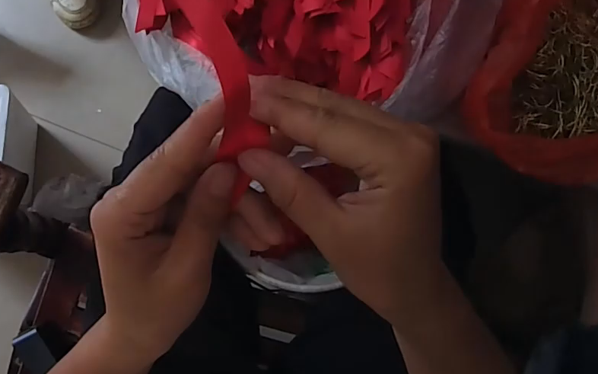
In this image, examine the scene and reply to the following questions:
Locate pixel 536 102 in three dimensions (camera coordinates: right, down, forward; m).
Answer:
(0.224, -0.065, 0.390)

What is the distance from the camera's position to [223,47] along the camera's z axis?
182 mm

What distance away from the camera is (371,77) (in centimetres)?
33.3

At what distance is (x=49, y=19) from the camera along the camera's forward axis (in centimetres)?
87.7

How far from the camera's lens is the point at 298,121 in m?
0.191

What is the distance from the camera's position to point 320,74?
35.3 cm

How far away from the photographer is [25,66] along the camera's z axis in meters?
0.884

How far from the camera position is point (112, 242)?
19.1 centimetres

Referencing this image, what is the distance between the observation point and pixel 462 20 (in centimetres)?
33.5

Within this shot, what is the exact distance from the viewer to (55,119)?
89.7 cm
